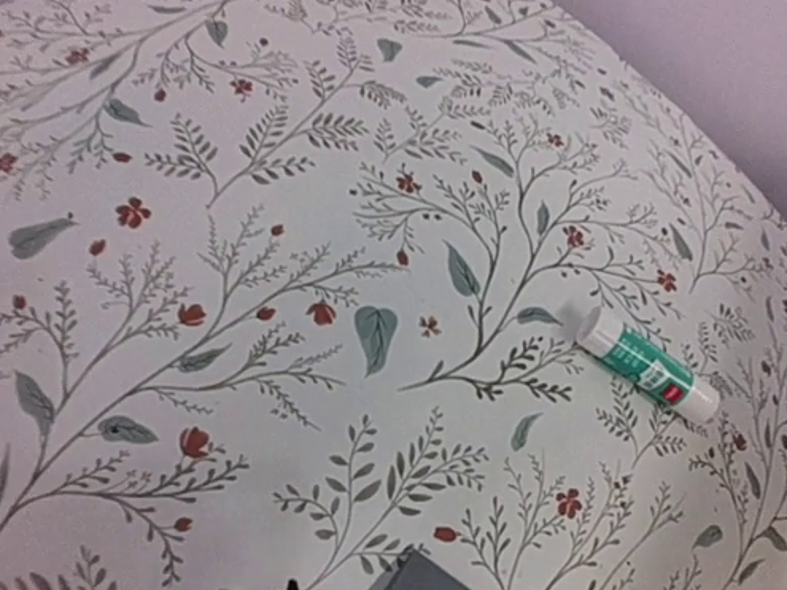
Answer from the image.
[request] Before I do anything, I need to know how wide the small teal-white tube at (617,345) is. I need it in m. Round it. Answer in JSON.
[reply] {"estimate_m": 0.02}
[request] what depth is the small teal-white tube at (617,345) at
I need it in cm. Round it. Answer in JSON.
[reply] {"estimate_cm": 27}
